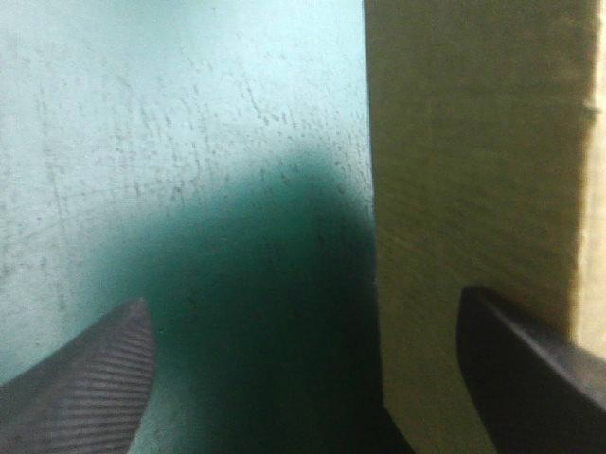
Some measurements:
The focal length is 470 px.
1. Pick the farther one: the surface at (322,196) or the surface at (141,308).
the surface at (322,196)
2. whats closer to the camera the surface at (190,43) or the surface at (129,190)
the surface at (129,190)
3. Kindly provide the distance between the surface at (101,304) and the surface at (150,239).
47 millimeters
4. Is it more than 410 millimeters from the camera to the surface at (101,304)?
no
